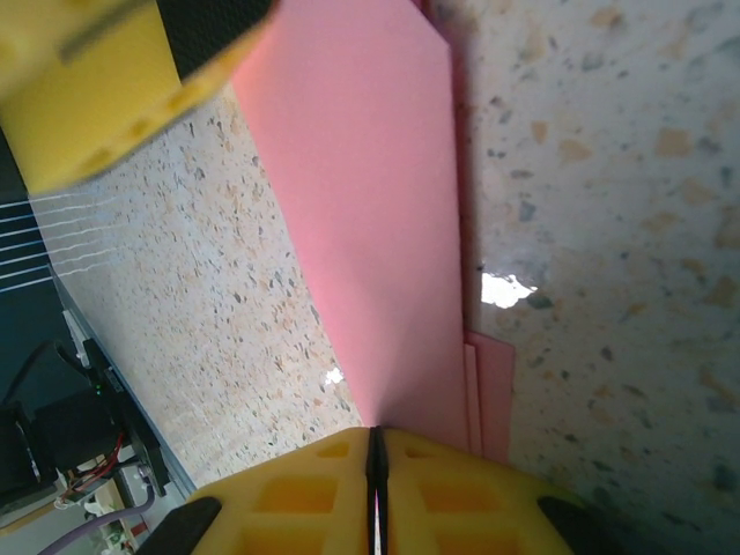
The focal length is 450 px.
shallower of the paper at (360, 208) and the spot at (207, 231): The paper at (360, 208)
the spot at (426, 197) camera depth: 6.5 centimeters
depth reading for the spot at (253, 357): 14.0 centimeters
